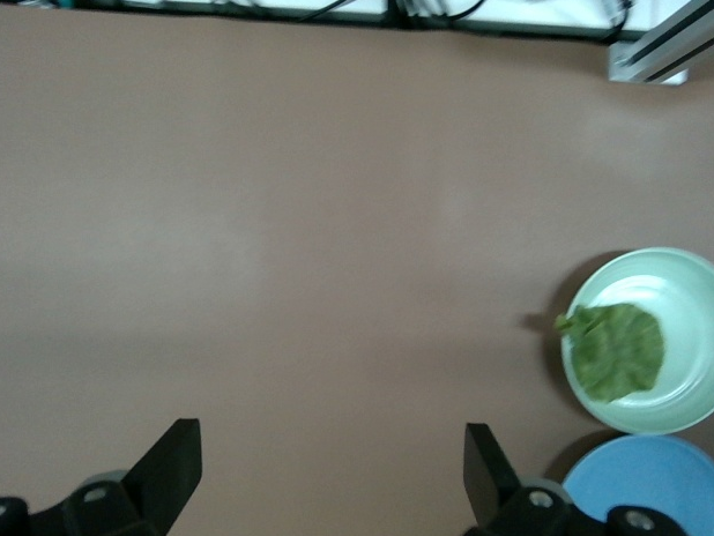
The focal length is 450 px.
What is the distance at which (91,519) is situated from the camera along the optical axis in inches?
3.72

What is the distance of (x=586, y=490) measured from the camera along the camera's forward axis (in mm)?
476

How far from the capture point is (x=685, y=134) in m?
0.485

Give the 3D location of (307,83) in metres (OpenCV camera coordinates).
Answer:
(-0.052, -0.196, 0.479)

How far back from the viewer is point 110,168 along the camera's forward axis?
47.7 cm

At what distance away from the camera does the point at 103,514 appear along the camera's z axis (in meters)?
0.097

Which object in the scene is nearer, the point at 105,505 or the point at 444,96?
the point at 105,505

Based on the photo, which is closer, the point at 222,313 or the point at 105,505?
the point at 105,505

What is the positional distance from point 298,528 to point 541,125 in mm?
515

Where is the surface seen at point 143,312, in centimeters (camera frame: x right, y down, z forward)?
(-22.9, 4.8, 48.0)

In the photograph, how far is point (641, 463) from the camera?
0.479m

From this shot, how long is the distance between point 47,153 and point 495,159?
0.477 m

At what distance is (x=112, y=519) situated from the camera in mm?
94

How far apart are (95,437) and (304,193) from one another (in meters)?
0.348

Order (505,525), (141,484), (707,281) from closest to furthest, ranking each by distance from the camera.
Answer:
1. (505,525)
2. (141,484)
3. (707,281)

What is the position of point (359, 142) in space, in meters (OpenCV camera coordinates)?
(0.003, -0.134, 0.481)

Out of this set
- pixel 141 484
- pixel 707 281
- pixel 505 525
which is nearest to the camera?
pixel 505 525

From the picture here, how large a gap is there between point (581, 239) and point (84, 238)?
1.759 ft

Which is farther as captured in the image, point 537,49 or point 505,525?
point 537,49

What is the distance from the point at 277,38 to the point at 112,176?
22.8 centimetres

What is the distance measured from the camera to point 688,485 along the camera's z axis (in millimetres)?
481

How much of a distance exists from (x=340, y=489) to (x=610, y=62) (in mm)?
550

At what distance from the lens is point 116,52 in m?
0.475
